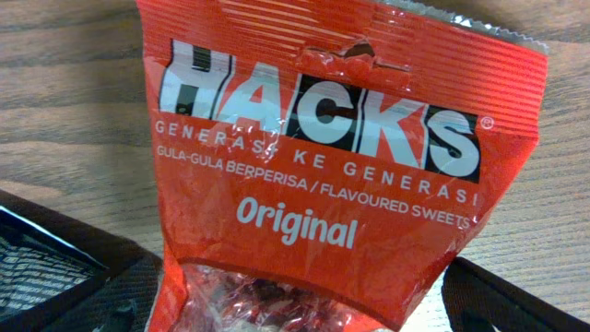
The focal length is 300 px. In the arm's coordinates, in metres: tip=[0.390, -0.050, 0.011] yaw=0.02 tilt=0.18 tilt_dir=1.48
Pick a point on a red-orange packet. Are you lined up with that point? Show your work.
Red-orange packet: at (338, 78)
Spot straight below the gripper: (294, 239)
Offset right in the picture ~ 0.011 m
Offset up in the picture ~ 0.059 m
Picture right, in the arm's axes = (cos(yaw), sin(yaw)) = (cos(0.02), sin(0.02)) = (1.000, 0.020)
Picture up, in the arm's axes = (-sin(yaw), cos(yaw)) = (-0.020, 1.000)
Move = offset right * picture right + offset up * picture up = 0.011 * (1.000, 0.020) + 0.059 * (-0.020, 1.000) = (0.010, 0.059) m
Goal = tip + move = (0.390, -0.050) + (0.010, 0.059) = (0.400, 0.009) m
Distance to move = sqrt(0.010**2 + 0.059**2) = 0.060 m
Lined up (within 0.02 m)? 0.060 >= 0.02, so no
